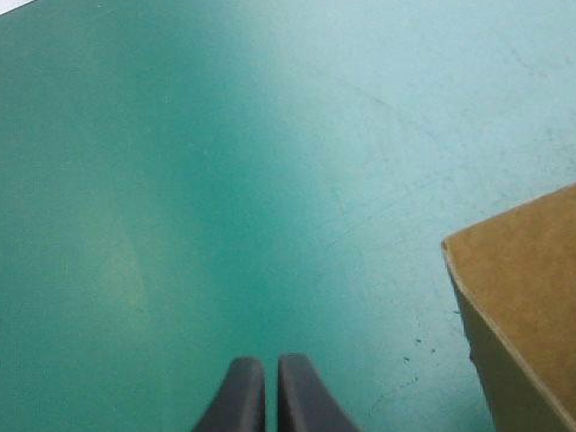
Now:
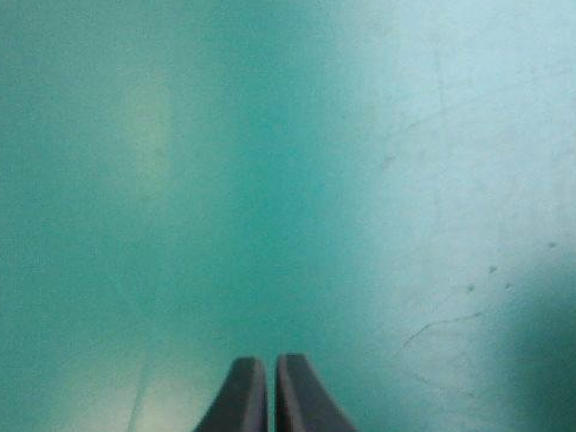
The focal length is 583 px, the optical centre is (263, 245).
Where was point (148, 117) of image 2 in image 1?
[133, 277]
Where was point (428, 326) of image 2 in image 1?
[382, 397]
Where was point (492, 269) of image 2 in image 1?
[419, 341]
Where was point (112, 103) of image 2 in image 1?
[102, 272]
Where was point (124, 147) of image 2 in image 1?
[118, 304]
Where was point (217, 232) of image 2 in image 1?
[204, 357]
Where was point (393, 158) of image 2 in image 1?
[327, 270]
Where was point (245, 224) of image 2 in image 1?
[225, 346]
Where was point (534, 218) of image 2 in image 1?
[440, 295]
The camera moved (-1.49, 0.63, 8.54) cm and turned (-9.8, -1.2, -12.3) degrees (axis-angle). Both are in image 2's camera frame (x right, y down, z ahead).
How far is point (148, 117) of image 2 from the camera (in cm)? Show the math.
In image 1: (133, 277)
Lens distortion: small
With the camera's turn undone = (133, 277) rotated by (9.8, 1.2, 12.3) degrees = (151, 150)
Parallax in y = 150 - 117 = 33 px
Pixels from centre = 150 - 245 = -95 px
Depth = (focal length · move down - pixels from centre · move ahead) / parallax = (583 · 0.63 - (-95) · 8.54) / 33 = (367.29 - (-811.3)) / 33 = 1178.59 / 33 = 35.7 cm
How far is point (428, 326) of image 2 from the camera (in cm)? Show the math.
In image 1: (382, 397)
Lens distortion: small
With the camera's turn undone = (382, 397) rotated by (9.8, 1.2, 12.3) degrees = (367, 317)
Parallax in x = 367 - 428 = -61 px
Pixels from centre = 367 - 263 = 104 px
Depth = (focal length · move right - pixels from centre · move ahead) / parallax = (583 · (-1.49) - 104 · 8.54) / (-61) = (-868.67 - 888.16) / (-61) = -1756.83 / (-61) = 28.8 cm
